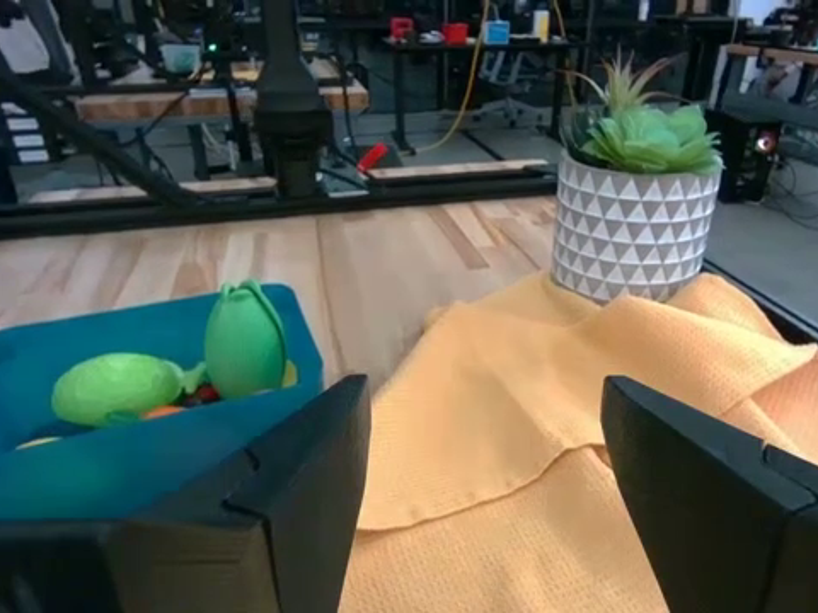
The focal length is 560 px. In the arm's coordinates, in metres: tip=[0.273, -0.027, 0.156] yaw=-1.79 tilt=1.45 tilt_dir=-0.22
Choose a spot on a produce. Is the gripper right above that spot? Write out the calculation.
Produce: pixel (172, 372)
Going straight down, the gripper lands: below the picture
Gap right in the picture ≈ -0.177 m
Gap up in the picture ≈ 0.188 m
Picture right, in the arm's axes = (cos(yaw), sin(yaw)) = (cos(-1.79), sin(-1.79)) = (-0.217, -0.976)
Picture up, in the arm's axes = (-sin(yaw), cos(yaw)) = (0.976, -0.217)
Move = gap right × picture right + gap up × picture up = -0.177 × (-0.217, -0.976) + 0.188 × (0.976, -0.217) = (0.222, 0.132) m
Target = tip + move = (0.273, -0.027) + (0.222, 0.132) = (0.495, 0.105) m
Distance to move = √(0.222² + 0.132²) = 0.258 m
Lined up (within 0.02 m)? 0.258 ≥ 0.02, so no
